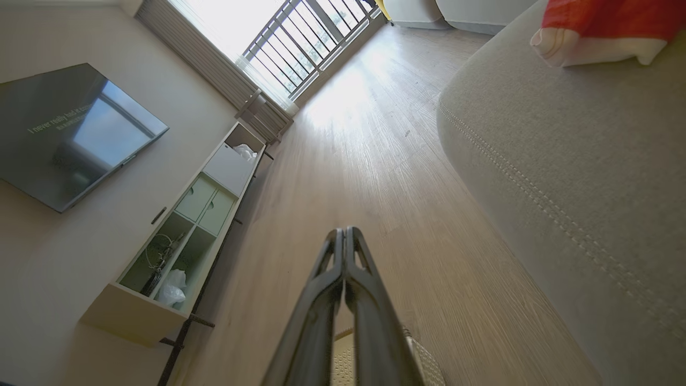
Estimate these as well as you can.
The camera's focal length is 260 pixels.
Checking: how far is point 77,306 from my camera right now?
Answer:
121 centimetres
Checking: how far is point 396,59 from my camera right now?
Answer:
189 centimetres
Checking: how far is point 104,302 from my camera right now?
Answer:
110 centimetres
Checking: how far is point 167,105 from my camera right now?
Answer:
252 centimetres
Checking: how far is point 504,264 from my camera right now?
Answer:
54 centimetres
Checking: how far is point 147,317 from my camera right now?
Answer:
118 centimetres
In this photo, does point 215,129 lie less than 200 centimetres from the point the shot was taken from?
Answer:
no
